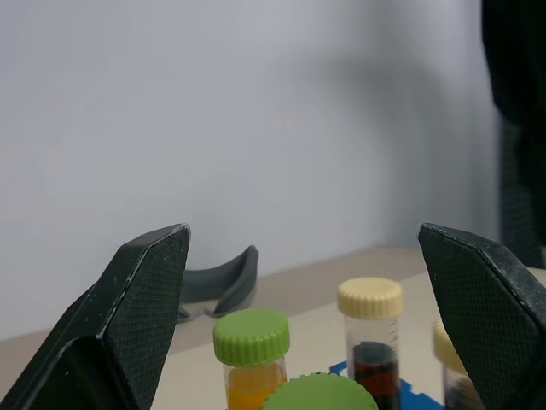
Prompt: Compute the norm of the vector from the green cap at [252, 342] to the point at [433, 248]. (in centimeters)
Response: 8.9 cm

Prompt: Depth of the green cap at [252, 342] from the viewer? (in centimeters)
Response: 14.5 cm

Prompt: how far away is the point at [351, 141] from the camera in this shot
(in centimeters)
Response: 77.6 cm

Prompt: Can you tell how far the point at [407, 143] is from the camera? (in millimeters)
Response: 839 mm

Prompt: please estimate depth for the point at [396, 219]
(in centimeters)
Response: 83.2 cm

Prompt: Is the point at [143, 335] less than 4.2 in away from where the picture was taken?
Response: yes

